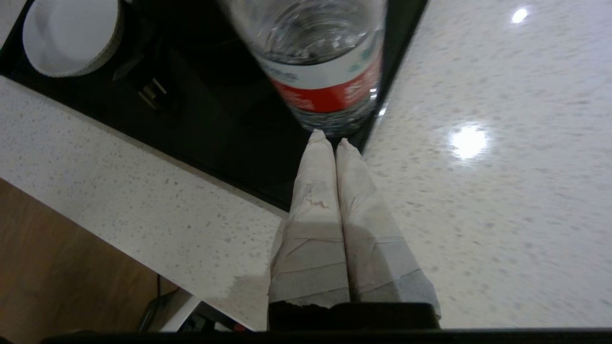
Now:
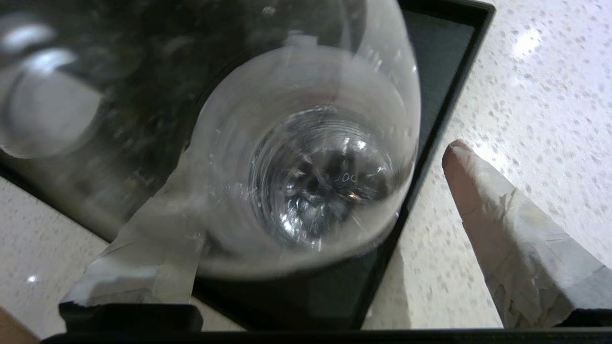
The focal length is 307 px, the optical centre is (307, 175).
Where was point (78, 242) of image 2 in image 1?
[110, 146]
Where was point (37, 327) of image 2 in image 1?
[80, 215]
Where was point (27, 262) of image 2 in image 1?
[67, 165]
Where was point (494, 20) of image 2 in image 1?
out of view
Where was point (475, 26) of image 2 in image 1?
out of view
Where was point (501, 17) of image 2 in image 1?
out of view
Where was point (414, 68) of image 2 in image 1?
out of view
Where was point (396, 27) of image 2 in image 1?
out of view
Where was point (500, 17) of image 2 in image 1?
out of view
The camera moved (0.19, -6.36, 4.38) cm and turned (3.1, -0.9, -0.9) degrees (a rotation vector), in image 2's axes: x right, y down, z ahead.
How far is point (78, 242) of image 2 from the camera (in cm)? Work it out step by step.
In image 1: (110, 146)
Lens distortion: small
Without the rotation = (110, 146) rotated by (-3.1, 0.9, 0.9) degrees = (118, 160)
Parallax in y = 160 − 242 = -82 px
Pixels from centre = 160 − 175 = -15 px
Depth = (focal length × move down − pixels from centre × move ahead) / parallax = (307 × (-6.36) − (-15) × 4.38) / (-82) = (-1952.52 − (-65.7)) / (-82) = -1886.82 / (-82) = 23.0 cm
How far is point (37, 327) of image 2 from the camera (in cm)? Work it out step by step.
In image 1: (80, 215)
Lens distortion: small
Without the rotation = (80, 215) rotated by (-3.1, 0.9, 0.9) degrees = (85, 228)
Parallax in y = 228 − 327 = -99 px
Pixels from centre = 228 − 175 = 53 px
Depth = (focal length × move down − pixels from centre × move ahead) / parallax = (307 × (-6.36) − 53 × 4.38) / (-99) = (-1952.52 − 232.14) / (-99) = -2184.66 / (-99) = 22.1 cm
